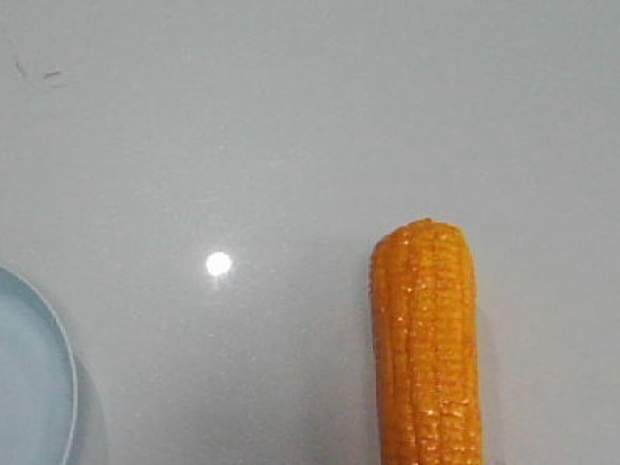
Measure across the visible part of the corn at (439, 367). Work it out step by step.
Real span ≈ 3.9 cm
Endpoints: (376, 370), (477, 366)
Span in pixels = √((477 - 376)² + (370 - 366)²) = 101 px
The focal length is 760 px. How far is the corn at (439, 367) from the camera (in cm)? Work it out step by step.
Distance = focal length · real span / span in pixels = 760 · 3.9 / 101 = 29.3 cm
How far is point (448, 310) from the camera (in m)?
0.30
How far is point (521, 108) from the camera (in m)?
0.39
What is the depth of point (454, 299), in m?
0.31
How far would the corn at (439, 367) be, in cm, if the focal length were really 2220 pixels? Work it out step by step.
Distance = focal length · real span / span in pixels = 2220 · 3.9 / 101 = 85.7 cm
